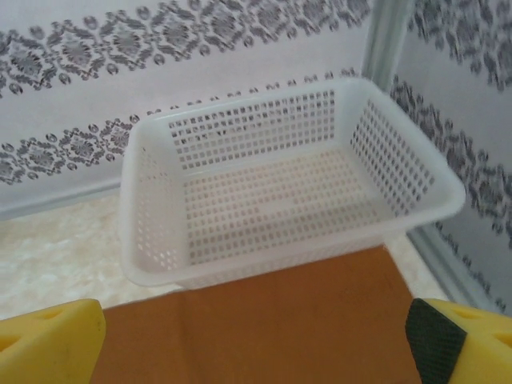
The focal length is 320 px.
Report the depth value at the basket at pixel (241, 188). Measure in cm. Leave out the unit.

47.8

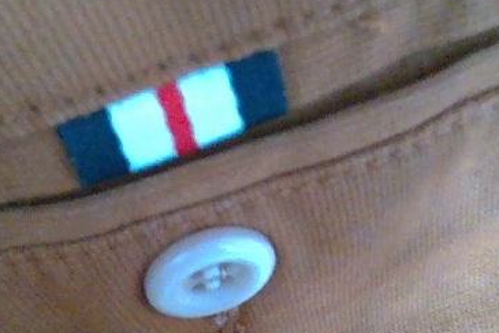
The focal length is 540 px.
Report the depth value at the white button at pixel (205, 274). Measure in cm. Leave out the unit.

6.9

